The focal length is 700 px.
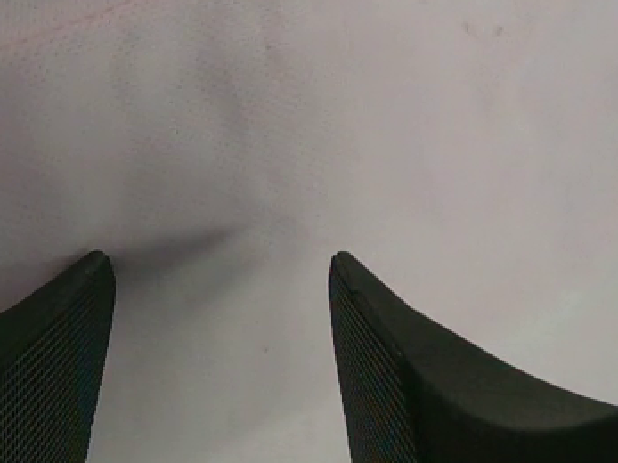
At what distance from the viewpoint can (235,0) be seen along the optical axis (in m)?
0.147

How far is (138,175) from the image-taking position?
148 millimetres

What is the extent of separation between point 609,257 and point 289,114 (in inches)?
5.43

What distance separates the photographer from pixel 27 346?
91mm

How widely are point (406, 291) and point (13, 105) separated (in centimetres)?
11.8

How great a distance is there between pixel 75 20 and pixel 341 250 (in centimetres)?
8.8

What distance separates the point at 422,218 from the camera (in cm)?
19.5

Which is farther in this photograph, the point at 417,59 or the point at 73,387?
the point at 417,59

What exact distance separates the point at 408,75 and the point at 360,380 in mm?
94

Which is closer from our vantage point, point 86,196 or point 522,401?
point 522,401

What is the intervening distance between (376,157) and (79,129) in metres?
0.077

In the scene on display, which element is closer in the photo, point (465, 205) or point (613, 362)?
point (465, 205)

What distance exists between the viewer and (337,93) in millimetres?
168

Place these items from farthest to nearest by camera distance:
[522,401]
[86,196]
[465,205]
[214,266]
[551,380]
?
[551,380], [465,205], [214,266], [86,196], [522,401]

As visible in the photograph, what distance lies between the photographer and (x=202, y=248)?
0.162m

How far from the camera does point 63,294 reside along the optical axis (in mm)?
113

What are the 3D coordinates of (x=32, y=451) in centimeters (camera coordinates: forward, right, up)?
(9.3, -3.7, -3.0)

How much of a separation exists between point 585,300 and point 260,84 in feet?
0.478

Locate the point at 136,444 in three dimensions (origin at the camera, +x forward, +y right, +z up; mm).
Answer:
(170, -42, -51)

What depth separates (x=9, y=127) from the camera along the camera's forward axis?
0.131 meters

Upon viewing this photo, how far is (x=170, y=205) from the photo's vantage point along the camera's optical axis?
154 millimetres

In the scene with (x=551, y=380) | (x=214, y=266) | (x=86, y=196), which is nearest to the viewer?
(x=86, y=196)

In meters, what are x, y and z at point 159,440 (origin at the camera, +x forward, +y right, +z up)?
(0.173, -0.037, -0.051)
